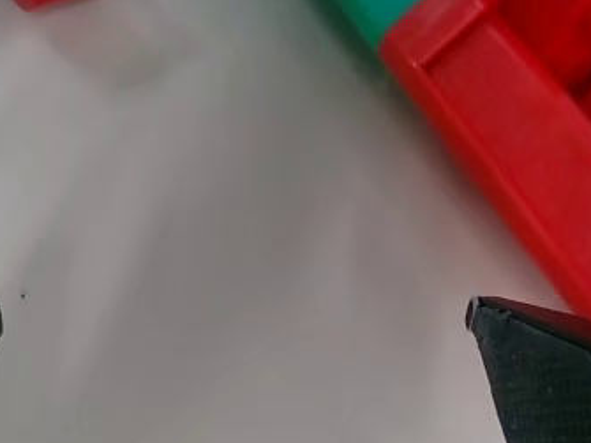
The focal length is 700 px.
The depth of the point at column 89, row 369 is 160 mm.
For the point at column 404, row 270 versus the point at column 80, row 327, closer to the camera is the point at column 80, row 327.
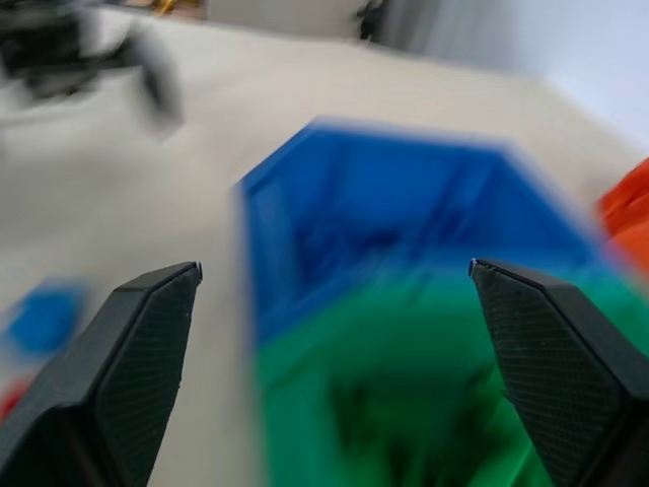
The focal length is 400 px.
The depth of the point at column 27, row 328 is 185 mm.
For the point at column 373, row 412 versus the point at column 488, row 32, closer to the camera is the point at column 373, row 412.
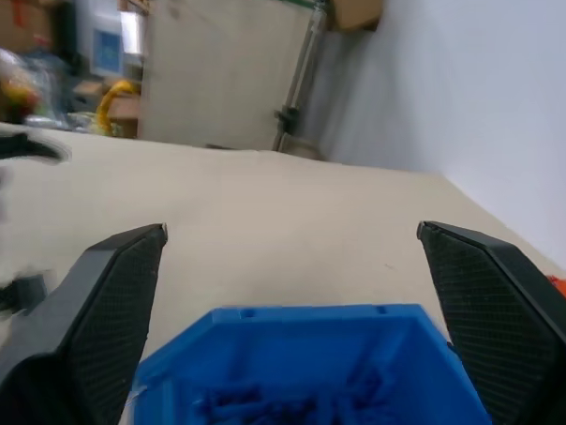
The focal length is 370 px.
The depth of the point at column 27, row 134 is 176 mm.
